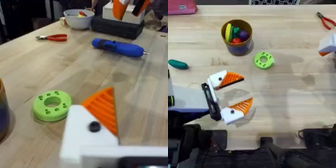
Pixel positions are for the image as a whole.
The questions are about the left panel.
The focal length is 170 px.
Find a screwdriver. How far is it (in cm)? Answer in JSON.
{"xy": [117, 48], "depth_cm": 63.4}
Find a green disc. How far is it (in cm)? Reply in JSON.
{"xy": [51, 105], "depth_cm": 40.2}
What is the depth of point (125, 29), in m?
0.775
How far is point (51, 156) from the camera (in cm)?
30.1
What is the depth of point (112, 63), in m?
0.591
